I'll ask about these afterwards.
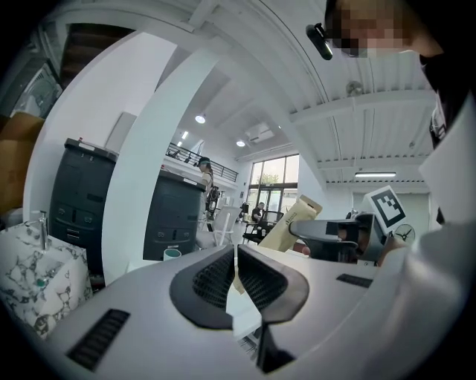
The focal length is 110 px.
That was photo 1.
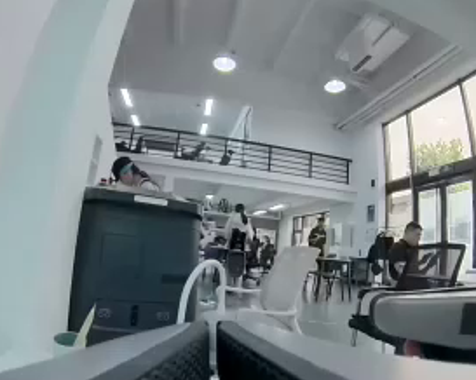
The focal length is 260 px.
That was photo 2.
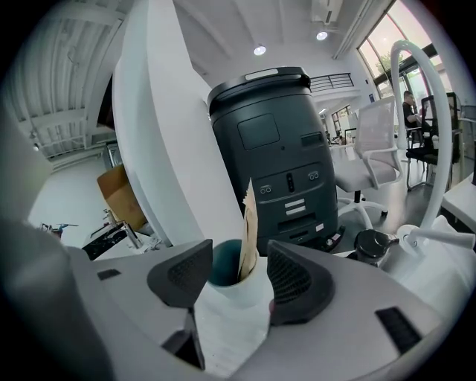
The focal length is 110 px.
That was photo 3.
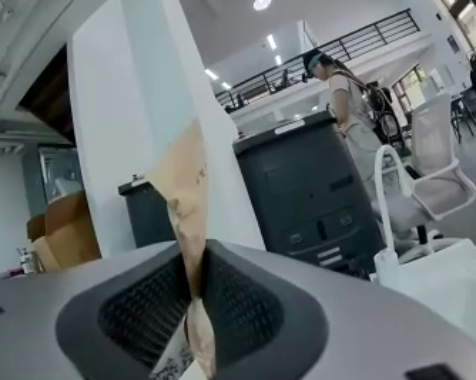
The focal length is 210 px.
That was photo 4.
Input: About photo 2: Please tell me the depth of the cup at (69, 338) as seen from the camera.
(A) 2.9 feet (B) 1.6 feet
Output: B
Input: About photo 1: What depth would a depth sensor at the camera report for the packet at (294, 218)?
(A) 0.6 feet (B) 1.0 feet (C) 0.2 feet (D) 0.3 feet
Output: A
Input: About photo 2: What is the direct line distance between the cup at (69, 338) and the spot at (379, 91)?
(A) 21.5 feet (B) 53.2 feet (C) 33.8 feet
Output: A
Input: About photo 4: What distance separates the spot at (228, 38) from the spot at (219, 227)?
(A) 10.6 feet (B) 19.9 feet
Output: B
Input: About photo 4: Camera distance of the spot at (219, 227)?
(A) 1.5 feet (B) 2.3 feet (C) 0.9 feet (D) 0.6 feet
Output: B
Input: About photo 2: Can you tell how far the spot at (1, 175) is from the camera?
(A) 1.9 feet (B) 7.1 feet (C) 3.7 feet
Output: A
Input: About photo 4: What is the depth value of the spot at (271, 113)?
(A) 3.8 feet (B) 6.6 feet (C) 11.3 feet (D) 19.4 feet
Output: D
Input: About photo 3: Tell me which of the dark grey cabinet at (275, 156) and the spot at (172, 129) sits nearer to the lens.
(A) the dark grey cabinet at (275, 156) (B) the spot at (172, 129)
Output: B
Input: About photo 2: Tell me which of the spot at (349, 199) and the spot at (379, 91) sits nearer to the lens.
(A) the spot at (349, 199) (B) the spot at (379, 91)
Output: B
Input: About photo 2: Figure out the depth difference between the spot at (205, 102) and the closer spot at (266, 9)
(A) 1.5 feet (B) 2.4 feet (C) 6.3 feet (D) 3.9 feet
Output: C
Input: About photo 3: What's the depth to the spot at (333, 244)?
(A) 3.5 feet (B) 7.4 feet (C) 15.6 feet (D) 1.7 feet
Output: D
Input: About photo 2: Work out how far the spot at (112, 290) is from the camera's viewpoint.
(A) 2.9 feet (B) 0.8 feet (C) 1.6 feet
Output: A
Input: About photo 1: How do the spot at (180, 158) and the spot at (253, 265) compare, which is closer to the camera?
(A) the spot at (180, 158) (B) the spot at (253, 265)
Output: B
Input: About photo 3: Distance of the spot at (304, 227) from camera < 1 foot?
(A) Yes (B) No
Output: B
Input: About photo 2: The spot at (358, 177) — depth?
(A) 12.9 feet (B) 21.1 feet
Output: B
